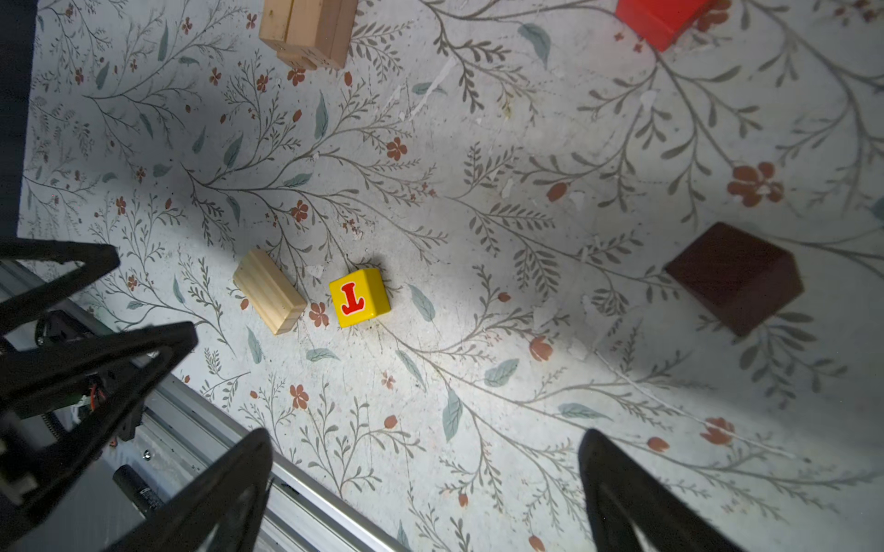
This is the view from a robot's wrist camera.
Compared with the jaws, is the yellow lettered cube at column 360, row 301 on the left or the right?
left
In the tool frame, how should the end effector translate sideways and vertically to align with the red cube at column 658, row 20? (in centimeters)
10 to the right / 12 up
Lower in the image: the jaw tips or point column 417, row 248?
the jaw tips
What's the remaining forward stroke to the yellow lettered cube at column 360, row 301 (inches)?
4
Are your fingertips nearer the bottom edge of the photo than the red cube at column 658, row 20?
yes
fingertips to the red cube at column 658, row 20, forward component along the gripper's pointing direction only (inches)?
4
